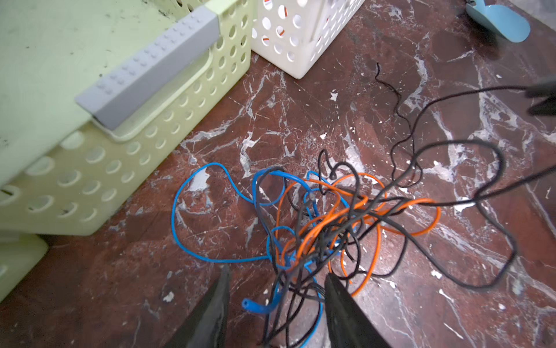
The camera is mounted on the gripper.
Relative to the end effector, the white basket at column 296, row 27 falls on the right.
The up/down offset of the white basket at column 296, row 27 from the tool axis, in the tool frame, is 0.116 meters up.
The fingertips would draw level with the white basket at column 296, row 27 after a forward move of 0.134 meters.
